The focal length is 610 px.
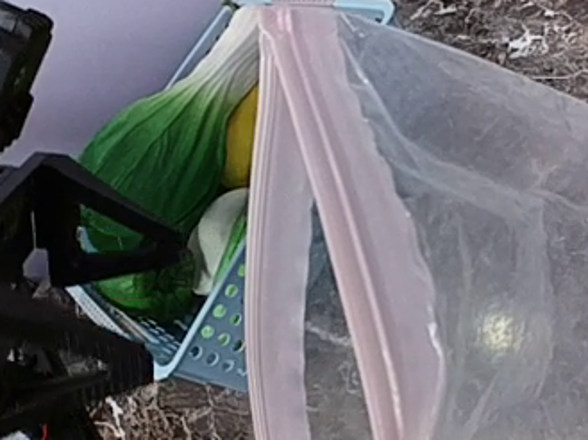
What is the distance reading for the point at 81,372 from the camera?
204mm

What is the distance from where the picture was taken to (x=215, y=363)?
1.268 ft

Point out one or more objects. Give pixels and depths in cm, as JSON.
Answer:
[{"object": "food", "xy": [172, 158], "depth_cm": 43.3}]

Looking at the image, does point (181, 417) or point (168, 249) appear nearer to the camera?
point (168, 249)

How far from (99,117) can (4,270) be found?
0.51m

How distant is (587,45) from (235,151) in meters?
0.27

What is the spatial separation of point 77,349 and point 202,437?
0.26 m

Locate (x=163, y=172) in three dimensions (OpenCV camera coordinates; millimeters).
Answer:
(-92, -34, 428)

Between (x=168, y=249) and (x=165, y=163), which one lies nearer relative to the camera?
(x=168, y=249)

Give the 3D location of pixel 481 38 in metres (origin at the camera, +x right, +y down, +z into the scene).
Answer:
(0.143, -0.144, 0.449)

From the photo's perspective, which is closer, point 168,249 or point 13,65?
point 13,65

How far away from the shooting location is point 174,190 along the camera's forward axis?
43.4 centimetres

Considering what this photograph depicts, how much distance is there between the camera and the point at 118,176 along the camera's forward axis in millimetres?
413

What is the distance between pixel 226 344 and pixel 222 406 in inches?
2.89

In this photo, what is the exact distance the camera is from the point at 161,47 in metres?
0.73

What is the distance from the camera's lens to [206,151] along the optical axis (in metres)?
0.45

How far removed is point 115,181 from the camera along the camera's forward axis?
41.2 cm

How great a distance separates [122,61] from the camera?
0.71 metres
